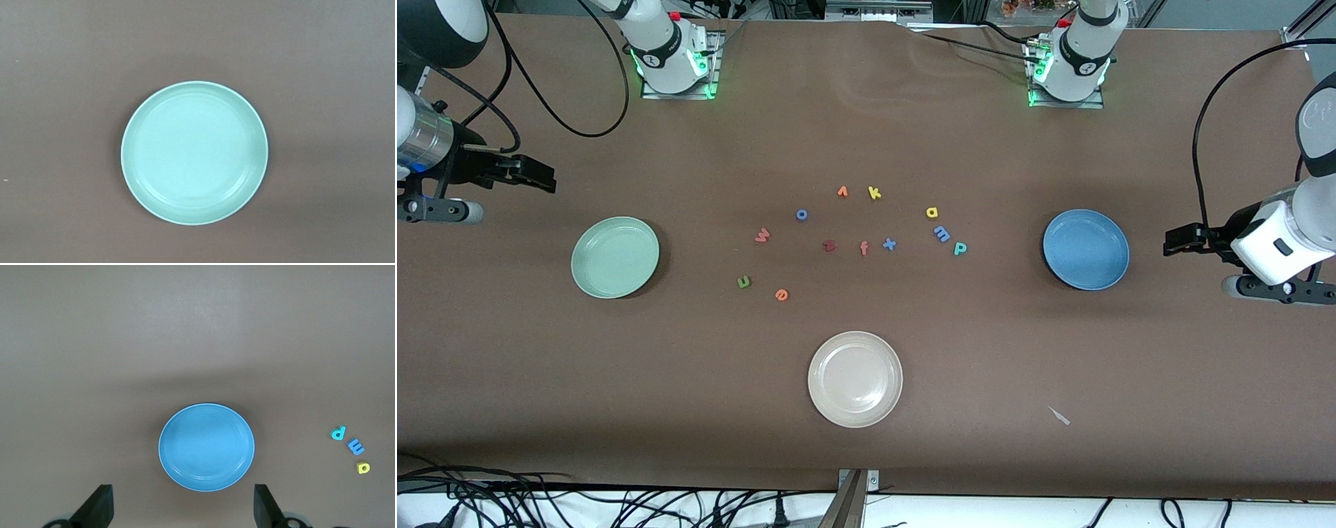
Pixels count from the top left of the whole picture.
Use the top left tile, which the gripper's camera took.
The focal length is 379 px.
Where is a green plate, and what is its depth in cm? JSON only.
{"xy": [193, 154], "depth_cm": 52.7}
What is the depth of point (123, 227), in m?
0.561
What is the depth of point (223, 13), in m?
0.478
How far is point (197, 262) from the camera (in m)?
0.583
